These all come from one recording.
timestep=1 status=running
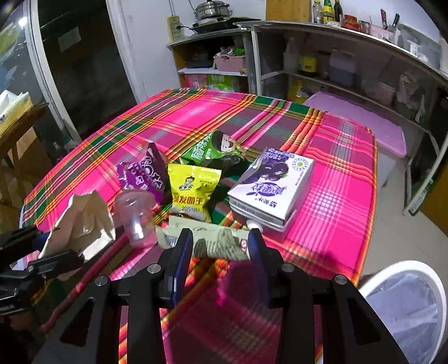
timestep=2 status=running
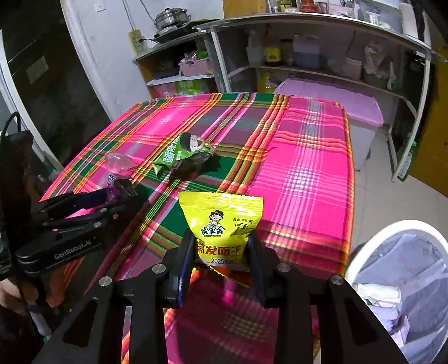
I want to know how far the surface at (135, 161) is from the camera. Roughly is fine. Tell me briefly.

Maybe 0.26 m.

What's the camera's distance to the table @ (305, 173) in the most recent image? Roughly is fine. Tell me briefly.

0.17 m, roughly.

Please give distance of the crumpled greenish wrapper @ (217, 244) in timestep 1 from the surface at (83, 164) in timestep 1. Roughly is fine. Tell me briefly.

Just about 0.33 m.

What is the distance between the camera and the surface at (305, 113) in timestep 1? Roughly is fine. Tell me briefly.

Close to 0.29 m.

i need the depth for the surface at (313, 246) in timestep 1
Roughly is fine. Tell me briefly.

Maybe 0.13 m.

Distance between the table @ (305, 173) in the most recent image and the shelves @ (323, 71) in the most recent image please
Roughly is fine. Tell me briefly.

approx 0.97 m

